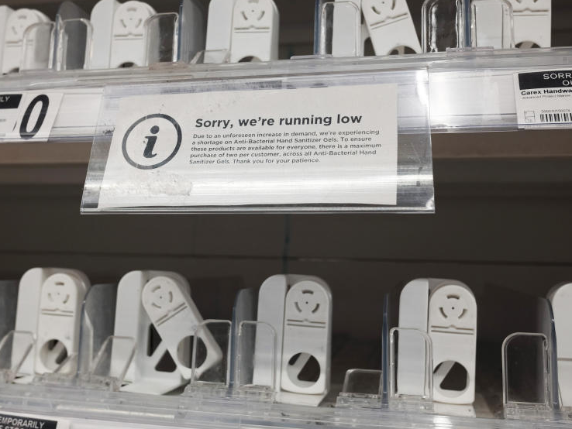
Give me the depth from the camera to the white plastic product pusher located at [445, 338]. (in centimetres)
67.2
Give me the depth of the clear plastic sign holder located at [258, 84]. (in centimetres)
62.2
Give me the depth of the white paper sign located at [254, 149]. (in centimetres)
58.0
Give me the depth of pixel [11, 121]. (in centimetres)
71.0
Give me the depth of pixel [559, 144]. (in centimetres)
60.0
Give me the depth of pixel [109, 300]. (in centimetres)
78.5
